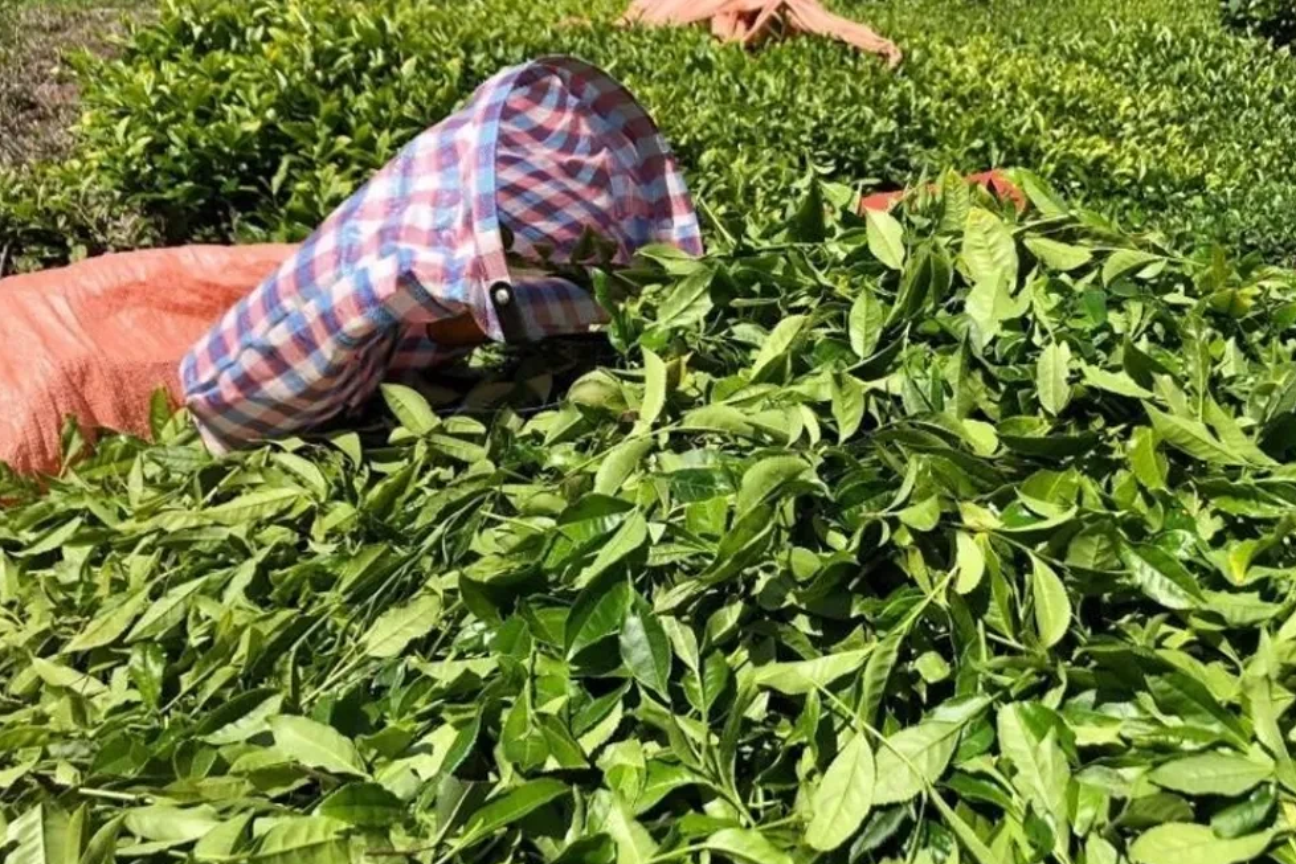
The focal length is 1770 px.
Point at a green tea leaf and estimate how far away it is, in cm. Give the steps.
Location: (1194, 850)
Edge pixels: (1128, 850), (1267, 848)
Span in the image = sqrt((1267 - 1128)^2 + (850 - 848)^2) = 139 px
Actual span ≈ 7.5 cm
Depth = focal length * actual span / span in the image = 1770 * 7.5 / 139 = 95.5 cm
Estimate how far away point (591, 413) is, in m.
1.334
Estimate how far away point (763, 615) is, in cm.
110.9
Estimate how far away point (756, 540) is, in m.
1.086
